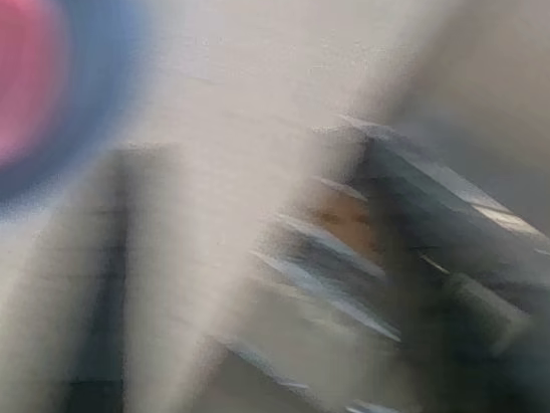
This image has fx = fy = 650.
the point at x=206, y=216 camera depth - 36 cm.
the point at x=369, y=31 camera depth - 40 cm.
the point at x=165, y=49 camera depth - 38 cm.
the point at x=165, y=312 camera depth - 34 cm.
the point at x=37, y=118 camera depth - 35 cm.
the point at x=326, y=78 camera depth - 39 cm.
